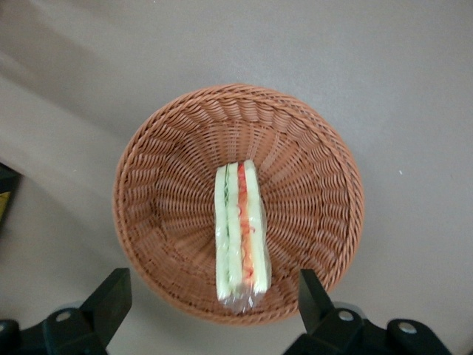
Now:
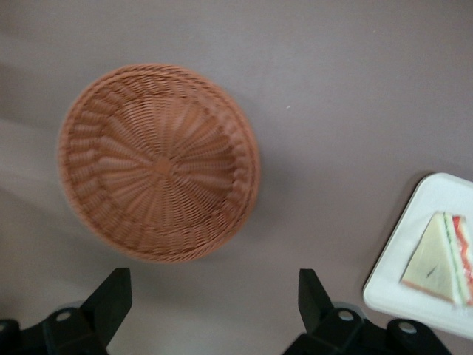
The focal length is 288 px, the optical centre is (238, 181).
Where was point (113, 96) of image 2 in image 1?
[202, 114]
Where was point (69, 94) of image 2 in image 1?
[146, 97]
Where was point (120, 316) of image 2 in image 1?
on the gripper
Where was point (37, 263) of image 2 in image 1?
[52, 277]
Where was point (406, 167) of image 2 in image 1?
out of view
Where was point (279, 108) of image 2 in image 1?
[389, 171]
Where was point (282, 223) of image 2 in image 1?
[352, 301]
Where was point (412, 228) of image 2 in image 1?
out of view
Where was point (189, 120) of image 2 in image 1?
[281, 160]
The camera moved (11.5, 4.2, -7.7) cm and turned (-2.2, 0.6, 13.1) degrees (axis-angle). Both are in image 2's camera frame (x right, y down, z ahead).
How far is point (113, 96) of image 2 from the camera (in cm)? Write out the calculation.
Same point in image 1: (202, 114)
Lens distortion: small
With the camera's turn undone = (202, 114) rotated by (2.2, -0.6, -13.1) degrees = (183, 113)
Shift in x = 183 - 113 = 70 px
Pixels from centre = 183 - 238 = -55 px
Depth = (focal length × move right - pixels from centre × move ahead) / shift = (288 × 11.5 - (-55) × (-7.7)) / 70 = (3312 - 423.5) / 70 = 2888.5 / 70 = 41.3 cm
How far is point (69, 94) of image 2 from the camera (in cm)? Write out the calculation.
Same point in image 1: (146, 97)
Lens distortion: small
With the camera's turn undone = (146, 97) rotated by (2.2, -0.6, -13.1) degrees = (124, 108)
Shift in x = 124 - 69 = 55 px
Pixels from centre = 124 - 238 = -114 px
Depth = (focal length × move right - pixels from centre × move ahead) / shift = (288 × 11.5 - (-114) × (-7.7)) / 55 = (3312 - 877.8) / 55 = 2434.2 / 55 = 44.3 cm
